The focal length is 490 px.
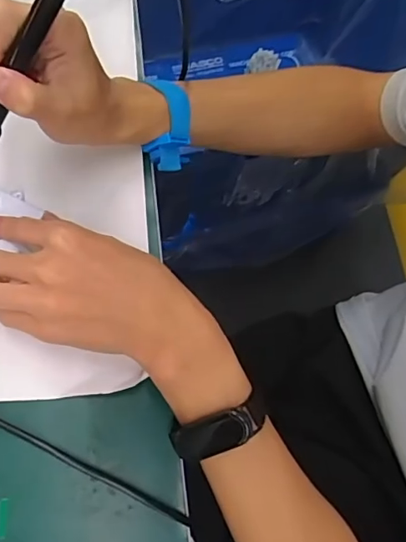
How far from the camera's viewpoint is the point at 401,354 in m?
0.45

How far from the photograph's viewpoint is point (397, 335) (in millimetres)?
458

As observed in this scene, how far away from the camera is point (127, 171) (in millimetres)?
376

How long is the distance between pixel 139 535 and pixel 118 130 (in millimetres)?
265

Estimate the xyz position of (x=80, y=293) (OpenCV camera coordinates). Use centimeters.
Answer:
(-7.3, 1.2, 28.1)

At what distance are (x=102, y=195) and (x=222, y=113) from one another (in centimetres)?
11.2

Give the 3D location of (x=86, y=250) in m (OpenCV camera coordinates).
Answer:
(-0.070, -0.013, 0.281)

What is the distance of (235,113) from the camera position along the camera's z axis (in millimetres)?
387

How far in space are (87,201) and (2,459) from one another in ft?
0.63

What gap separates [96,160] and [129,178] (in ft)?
0.10

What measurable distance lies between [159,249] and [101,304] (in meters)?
0.09

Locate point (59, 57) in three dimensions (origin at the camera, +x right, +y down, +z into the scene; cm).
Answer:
(-8.5, -12.6, 27.5)

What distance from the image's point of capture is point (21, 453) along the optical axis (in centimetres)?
30.3

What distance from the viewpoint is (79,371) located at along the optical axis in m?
0.32

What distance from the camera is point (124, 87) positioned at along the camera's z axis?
0.35m

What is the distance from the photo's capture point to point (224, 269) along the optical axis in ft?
2.93

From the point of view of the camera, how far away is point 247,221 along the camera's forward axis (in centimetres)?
86.7
